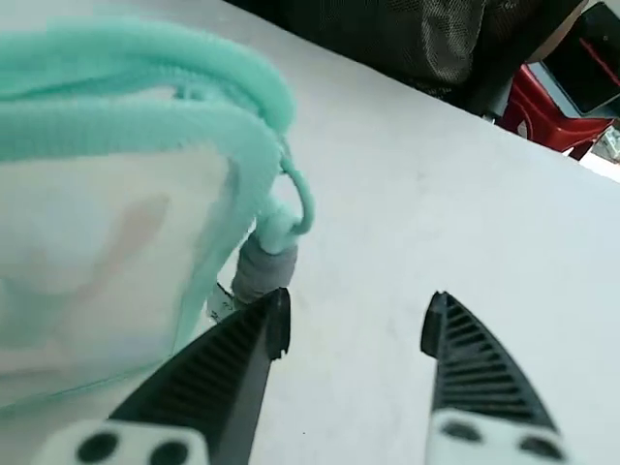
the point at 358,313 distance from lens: 30.0 centimetres
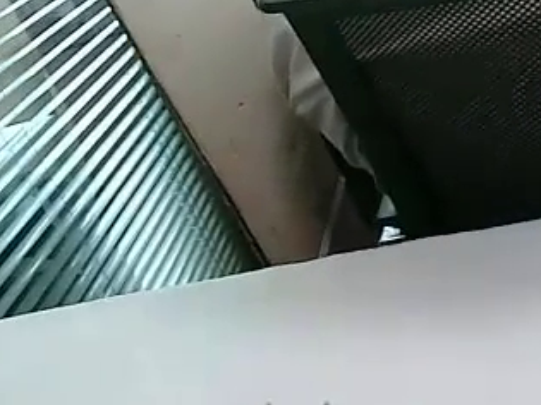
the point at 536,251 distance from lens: 43.9 centimetres
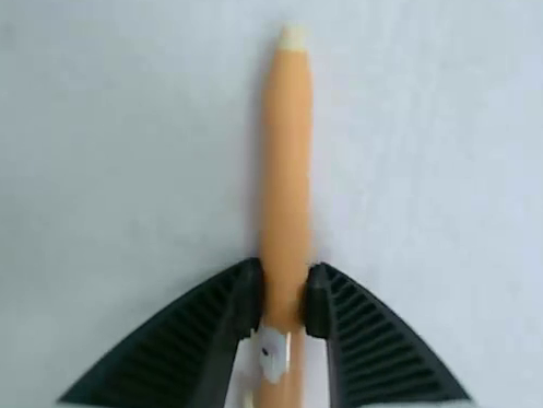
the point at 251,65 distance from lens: 11.4 centimetres
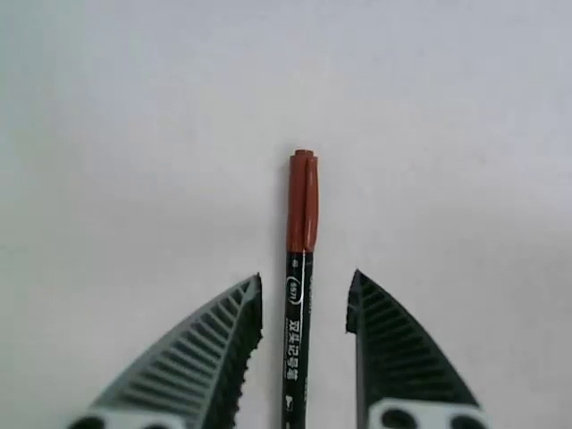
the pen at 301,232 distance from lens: 17.9 centimetres
